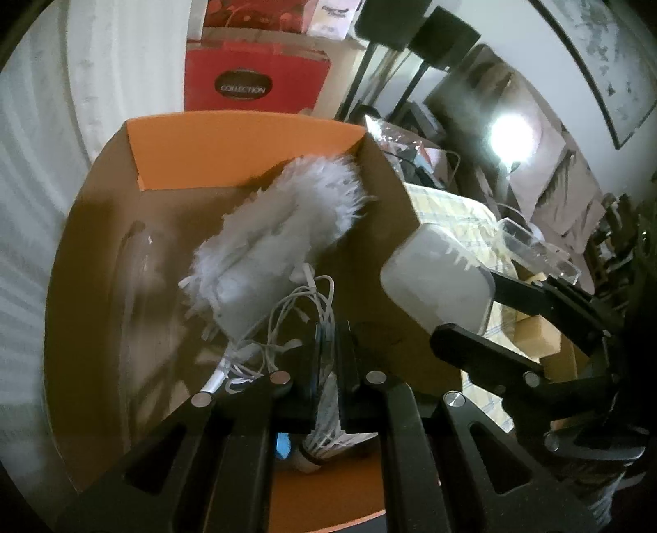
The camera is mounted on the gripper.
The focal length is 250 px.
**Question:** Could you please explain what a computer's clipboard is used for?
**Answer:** A clipboard temporarily stores copied or cut data so that it can be pasted elsewhere.

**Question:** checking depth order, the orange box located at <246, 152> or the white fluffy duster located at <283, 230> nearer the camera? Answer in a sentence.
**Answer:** In this photo, of the orange box located at <246, 152> and the white fluffy duster located at <283, 230>, the one closer to the camera is the white fluffy duster.

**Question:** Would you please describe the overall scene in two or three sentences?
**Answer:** A black gripper reaches into an open orange and brown container that holds a fluffy white item and some white cords. Around it are a pale curtain on the left, a red box behind, and plastic containers on a checkered cloth to the right. A bright lamp shines in the background near a sofa and a framed picture.

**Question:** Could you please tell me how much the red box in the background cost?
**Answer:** I'm sorry, but the price of the red box can't be told from the photo.

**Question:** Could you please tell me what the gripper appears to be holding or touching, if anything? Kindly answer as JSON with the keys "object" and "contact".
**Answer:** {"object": "white cord-like material", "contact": "at the fingertips, but it is unclear whether it is firmly gripped"}

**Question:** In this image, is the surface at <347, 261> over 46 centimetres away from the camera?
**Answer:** no

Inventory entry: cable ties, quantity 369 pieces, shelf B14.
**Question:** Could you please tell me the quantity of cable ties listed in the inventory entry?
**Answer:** The listed quantity of cable ties is 369 pieces.

